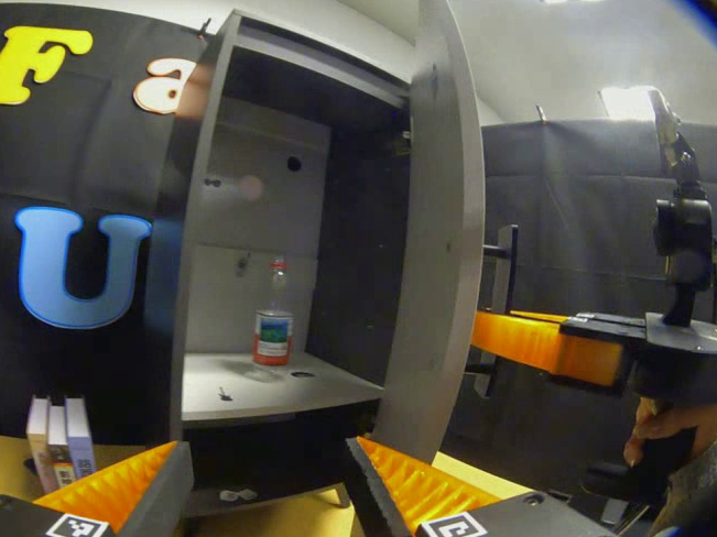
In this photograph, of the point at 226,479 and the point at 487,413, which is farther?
the point at 487,413

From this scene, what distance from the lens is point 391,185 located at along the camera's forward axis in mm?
639

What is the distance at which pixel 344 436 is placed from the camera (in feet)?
2.079

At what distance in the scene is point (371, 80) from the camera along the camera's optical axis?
1.824 feet

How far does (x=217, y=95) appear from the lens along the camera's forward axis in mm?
358

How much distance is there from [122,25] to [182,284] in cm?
93.9

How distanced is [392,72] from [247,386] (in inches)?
26.48

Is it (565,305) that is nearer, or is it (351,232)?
(351,232)

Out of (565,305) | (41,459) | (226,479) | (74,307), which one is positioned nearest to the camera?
(41,459)

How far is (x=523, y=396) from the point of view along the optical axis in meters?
1.058

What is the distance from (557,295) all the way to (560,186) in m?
0.425

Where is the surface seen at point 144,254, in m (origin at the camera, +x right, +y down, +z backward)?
(-0.474, -0.039, -0.683)

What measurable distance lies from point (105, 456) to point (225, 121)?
3.043ft

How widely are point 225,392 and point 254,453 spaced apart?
238 millimetres

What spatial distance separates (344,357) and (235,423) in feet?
0.982

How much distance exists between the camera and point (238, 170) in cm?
68.3

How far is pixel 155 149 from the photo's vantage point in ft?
2.289

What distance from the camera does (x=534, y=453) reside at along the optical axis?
3.165 ft

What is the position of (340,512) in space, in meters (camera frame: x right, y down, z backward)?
(0.005, 0.584, -0.585)

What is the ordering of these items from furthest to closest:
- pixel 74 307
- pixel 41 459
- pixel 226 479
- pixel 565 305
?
pixel 565 305 > pixel 74 307 > pixel 226 479 > pixel 41 459

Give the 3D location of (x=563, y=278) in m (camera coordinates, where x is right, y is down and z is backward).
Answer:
(0.716, 0.032, -1.069)

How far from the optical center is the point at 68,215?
0.556m

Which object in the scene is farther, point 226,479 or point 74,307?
point 74,307
